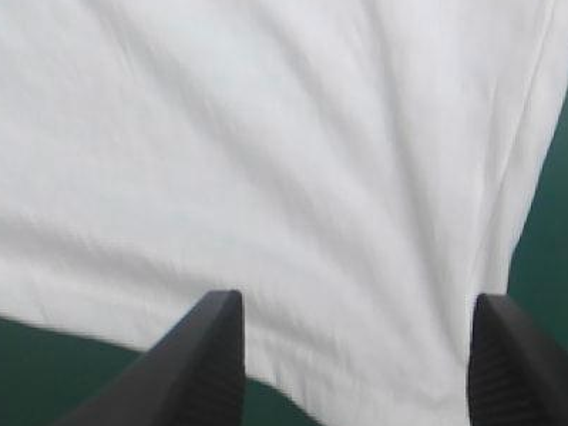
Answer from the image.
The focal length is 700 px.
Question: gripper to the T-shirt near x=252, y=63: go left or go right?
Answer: left

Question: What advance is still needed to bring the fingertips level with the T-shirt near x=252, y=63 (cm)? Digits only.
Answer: 12.9

